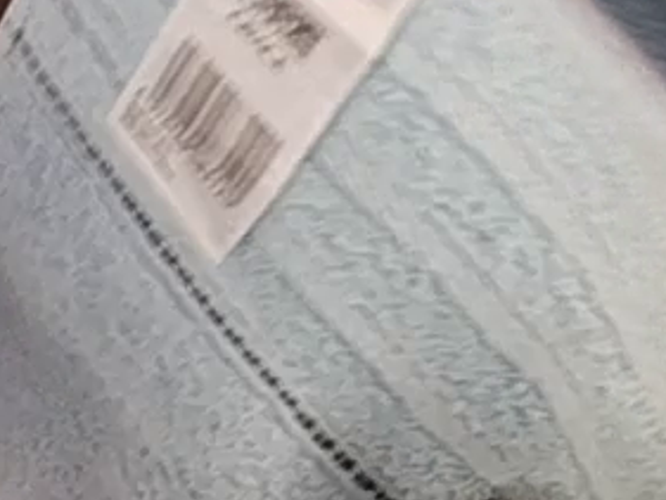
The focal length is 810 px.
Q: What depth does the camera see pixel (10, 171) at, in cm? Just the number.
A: 14.6
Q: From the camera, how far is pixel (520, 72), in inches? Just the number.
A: 3.5
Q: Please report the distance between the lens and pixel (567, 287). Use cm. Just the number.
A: 8.9
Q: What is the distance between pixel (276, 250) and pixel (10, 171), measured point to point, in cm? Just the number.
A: 6.6
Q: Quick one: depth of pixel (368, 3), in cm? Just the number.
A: 9.9
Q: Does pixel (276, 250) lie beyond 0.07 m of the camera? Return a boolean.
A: True
